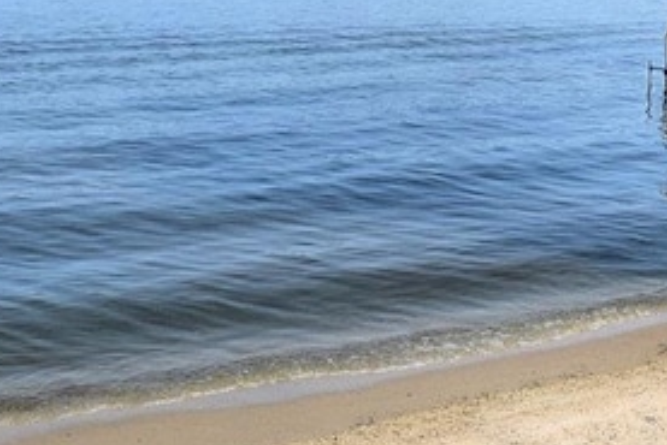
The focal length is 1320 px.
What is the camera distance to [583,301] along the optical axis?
14.9m

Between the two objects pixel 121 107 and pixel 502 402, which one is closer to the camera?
pixel 502 402

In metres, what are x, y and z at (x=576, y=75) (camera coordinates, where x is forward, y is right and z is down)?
(46.44, 8.64, -5.21)

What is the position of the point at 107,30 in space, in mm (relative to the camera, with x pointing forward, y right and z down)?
(67925, -11740, -9985)

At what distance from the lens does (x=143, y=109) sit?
34559 mm

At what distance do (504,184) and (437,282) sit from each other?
8.05 meters

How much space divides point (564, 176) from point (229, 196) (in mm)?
6488

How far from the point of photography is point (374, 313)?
14.2 metres

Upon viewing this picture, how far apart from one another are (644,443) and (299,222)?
11111 millimetres

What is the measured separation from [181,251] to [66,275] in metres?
1.91

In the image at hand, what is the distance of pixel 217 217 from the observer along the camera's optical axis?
65.3 feet

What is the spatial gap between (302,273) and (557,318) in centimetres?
346

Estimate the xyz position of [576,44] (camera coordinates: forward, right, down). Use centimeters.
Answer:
(6333, 1180, -863)

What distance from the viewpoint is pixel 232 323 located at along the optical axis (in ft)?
45.2

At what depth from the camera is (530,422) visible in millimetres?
9660

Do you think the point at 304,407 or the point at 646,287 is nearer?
the point at 304,407

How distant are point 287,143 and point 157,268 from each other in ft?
40.7

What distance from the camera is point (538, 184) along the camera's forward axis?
76.7 ft

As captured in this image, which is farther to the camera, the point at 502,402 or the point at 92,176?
the point at 92,176

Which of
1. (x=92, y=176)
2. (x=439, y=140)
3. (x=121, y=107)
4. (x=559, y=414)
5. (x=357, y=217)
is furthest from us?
(x=121, y=107)

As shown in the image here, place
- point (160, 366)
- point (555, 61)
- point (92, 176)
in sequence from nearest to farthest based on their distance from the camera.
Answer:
point (160, 366), point (92, 176), point (555, 61)

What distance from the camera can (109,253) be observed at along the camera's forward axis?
17301mm

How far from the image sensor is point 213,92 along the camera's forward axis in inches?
1536
